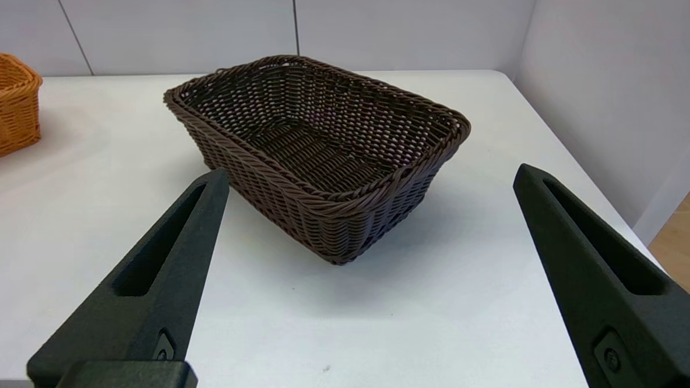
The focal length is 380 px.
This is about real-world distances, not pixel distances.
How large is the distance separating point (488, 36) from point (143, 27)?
2.233 feet

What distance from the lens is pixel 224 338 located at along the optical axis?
1.075 feet

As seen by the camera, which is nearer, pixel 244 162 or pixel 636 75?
pixel 244 162

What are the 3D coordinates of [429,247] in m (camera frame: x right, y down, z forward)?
(0.093, 0.060, 0.431)

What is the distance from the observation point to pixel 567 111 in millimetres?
628

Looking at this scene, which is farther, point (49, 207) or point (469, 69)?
point (469, 69)

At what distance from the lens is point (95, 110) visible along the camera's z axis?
0.65 m

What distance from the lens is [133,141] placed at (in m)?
0.57

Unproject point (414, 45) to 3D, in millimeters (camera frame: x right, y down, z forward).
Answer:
(136, -293, 754)

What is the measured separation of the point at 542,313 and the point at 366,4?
59.2 centimetres

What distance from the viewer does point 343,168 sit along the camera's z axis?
1.690ft

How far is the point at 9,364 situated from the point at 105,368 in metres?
0.37

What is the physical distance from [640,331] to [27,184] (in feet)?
2.14

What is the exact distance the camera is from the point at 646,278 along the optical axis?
0.287ft

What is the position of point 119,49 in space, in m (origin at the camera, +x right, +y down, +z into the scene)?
(-0.467, -0.304, 0.719)

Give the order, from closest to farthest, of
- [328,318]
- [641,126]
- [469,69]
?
[328,318], [641,126], [469,69]

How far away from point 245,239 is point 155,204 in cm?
13.9

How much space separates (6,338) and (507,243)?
1.745ft

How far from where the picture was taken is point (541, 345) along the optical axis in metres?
0.35

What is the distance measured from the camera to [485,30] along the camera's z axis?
741mm

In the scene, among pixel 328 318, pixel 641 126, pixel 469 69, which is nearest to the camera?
pixel 328 318

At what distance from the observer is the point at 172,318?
8.0 centimetres
